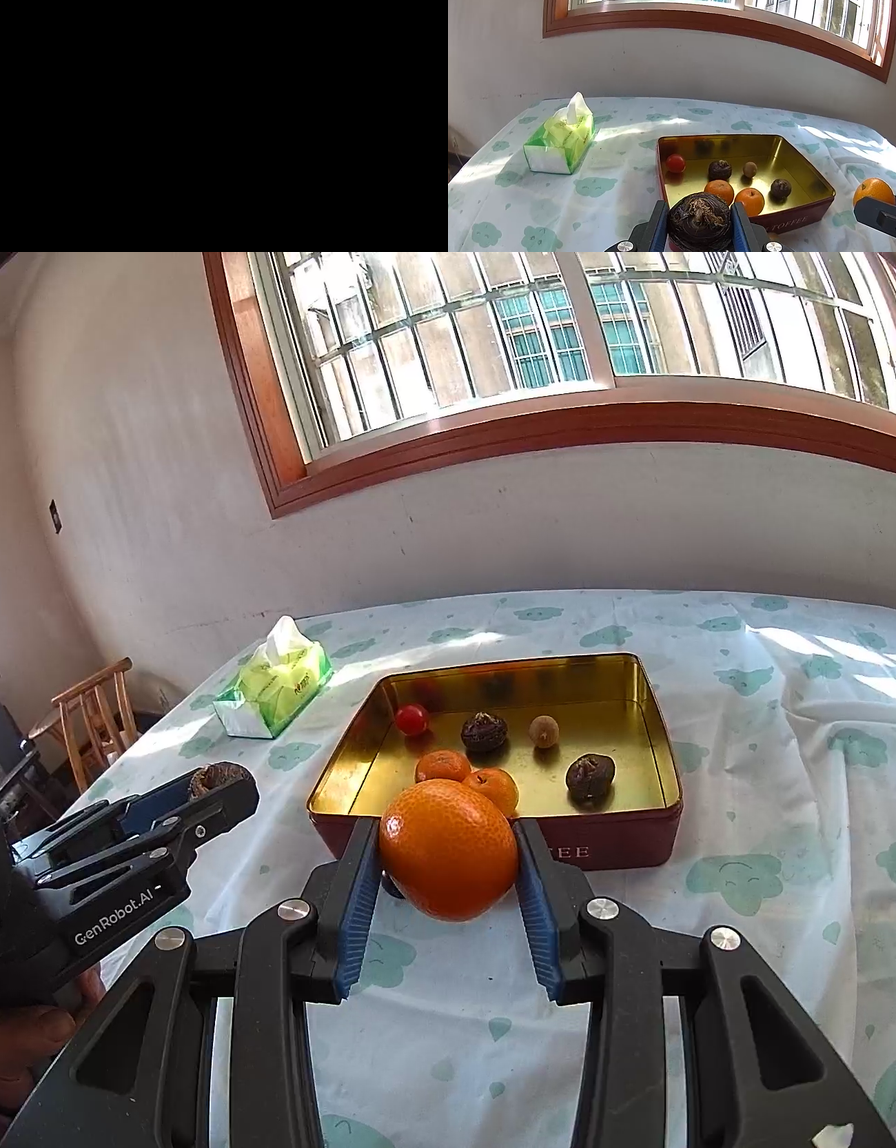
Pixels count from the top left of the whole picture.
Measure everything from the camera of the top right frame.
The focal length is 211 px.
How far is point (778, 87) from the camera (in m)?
0.73
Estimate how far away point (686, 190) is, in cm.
30.4
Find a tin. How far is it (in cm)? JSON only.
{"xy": [817, 187], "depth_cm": 29.2}
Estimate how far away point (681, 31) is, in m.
0.62
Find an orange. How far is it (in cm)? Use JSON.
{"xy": [874, 190], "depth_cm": 10.8}
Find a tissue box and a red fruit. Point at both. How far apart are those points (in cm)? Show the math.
Tissue box: pixel (561, 146), depth ≈ 27.6 cm
Red fruit: pixel (676, 163), depth ≈ 32.3 cm
Offset across the image ≈ 17.9 cm
Depth offset = 32.3 − 27.6 = 4.7 cm
Straight-line distance = √(offset across the image² + depth offset²) = √(17.9² + 4.7²) = 18.5 cm
